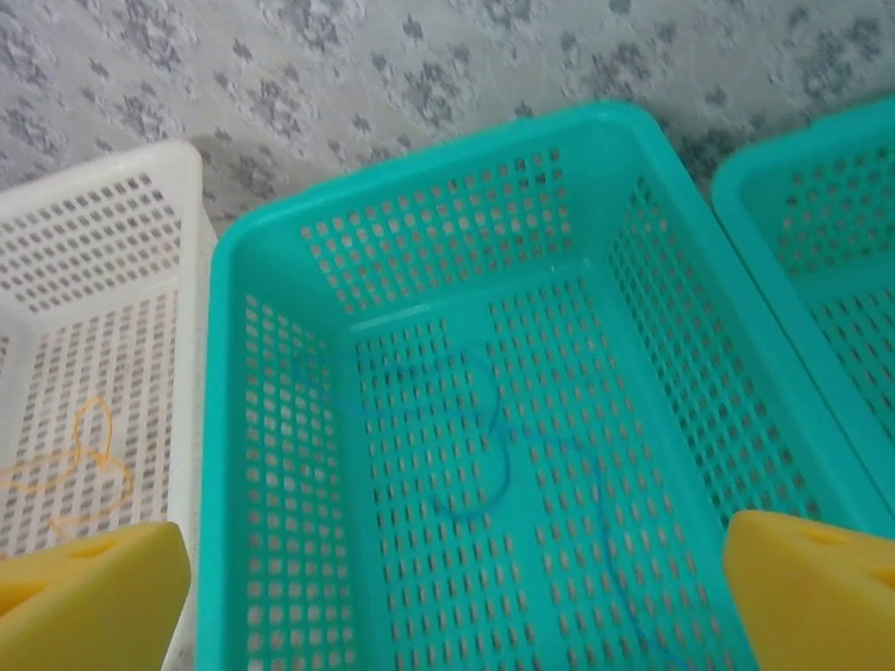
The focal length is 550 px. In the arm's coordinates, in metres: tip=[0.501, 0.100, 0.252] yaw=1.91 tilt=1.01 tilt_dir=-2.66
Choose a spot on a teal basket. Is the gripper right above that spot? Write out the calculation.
Teal basket: pixel (508, 383)
Where the gripper would land: (548, 625)
Gap right in the picture ≈ -0.011 m
Gap up in the picture ≈ 0.138 m
Picture right, in the arm's axes = (cos(yaw), sin(yaw)) = (cos(1.91), sin(1.91)) = (-0.333, 0.943)
Picture up, in the arm's axes = (-sin(yaw), cos(yaw)) = (-0.943, -0.333)
Move = gap right × picture right + gap up × picture up = -0.011 × (-0.333, 0.943) + 0.138 × (-0.943, -0.333) = (-0.126, -0.056) m
Target = tip + move = (0.501, 0.100) + (-0.126, -0.056) = (0.375, 0.044) m
Distance to move = √((-0.126)² + (-0.056)²) = 0.138 m
Lined up (within 0.02 m)? 0.138 ≥ 0.02, so no
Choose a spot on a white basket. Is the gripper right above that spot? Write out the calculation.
White basket: pixel (106, 241)
Where the gripper would land: (548, 625)
Gap right in the picture ≈ -0.311 m
Gap up in the picture ≈ 0.271 m
Picture right, in the arm's axes = (cos(yaw), sin(yaw)) = (cos(1.91), sin(1.91)) = (-0.333, 0.943)
Picture up, in the arm's axes = (-sin(yaw), cos(yaw)) = (-0.943, -0.333)
Move = gap right × picture right + gap up × picture up = -0.311 × (-0.333, 0.943) + 0.271 × (-0.943, -0.333) = (-0.152, -0.384) m
Target = tip + move = (0.501, 0.100) + (-0.152, -0.384) = (0.349, -0.284) m
Distance to move = √((-0.152)² + (-0.384)²) = 0.413 m
Lined up (within 0.02 m)? 0.413 ≥ 0.02, so no
